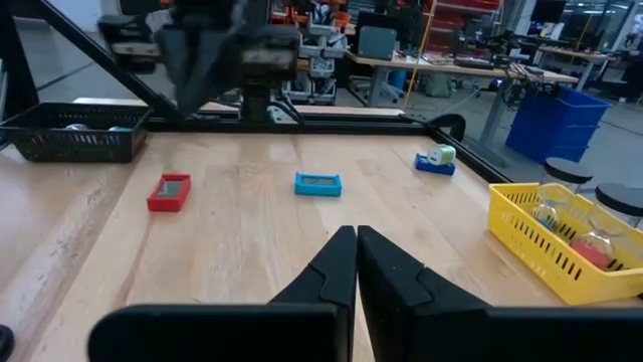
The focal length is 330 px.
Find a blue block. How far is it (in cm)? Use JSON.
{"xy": [313, 185], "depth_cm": 43.8}
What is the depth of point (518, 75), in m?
2.281
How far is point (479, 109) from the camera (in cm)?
364.9
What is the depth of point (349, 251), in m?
0.083
